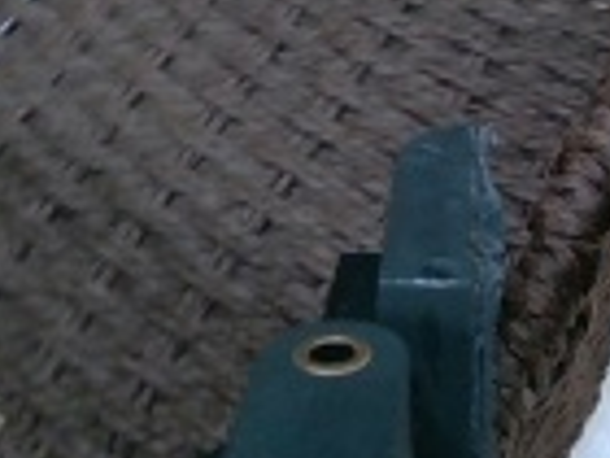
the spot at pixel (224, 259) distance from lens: 20.8cm
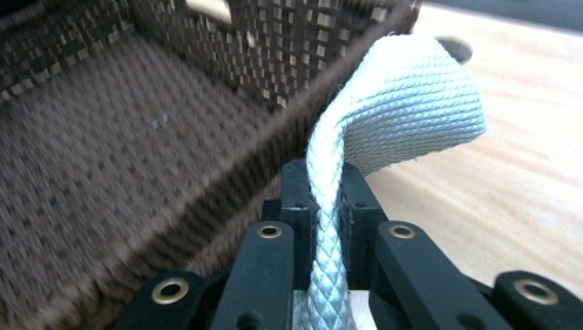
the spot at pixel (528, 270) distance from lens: 17.9cm
